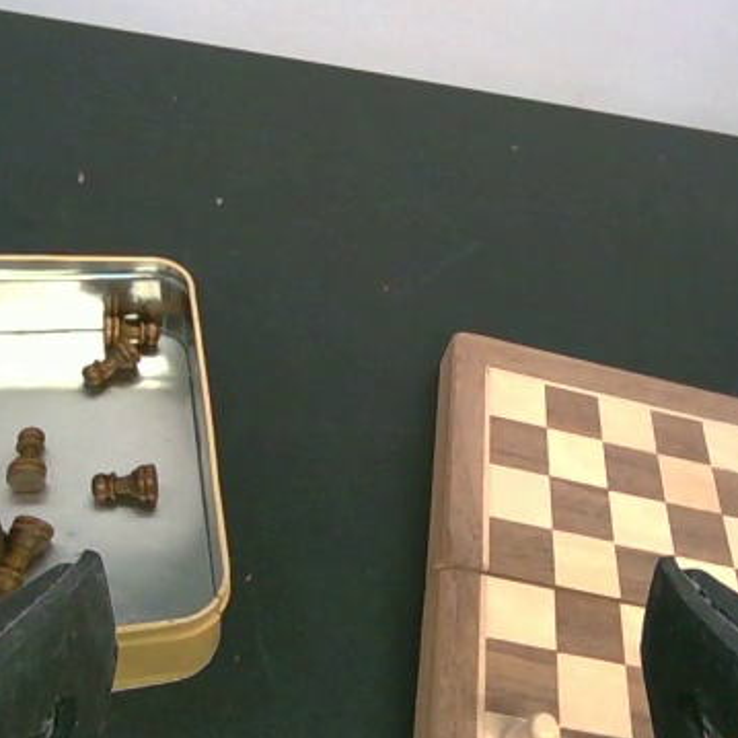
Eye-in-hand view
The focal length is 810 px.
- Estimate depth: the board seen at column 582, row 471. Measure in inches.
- It's about 15.7 inches away.
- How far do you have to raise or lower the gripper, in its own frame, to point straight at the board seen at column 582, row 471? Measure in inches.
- The gripper should go 6.4 inches down.
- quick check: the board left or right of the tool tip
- Pretty sure it's right.
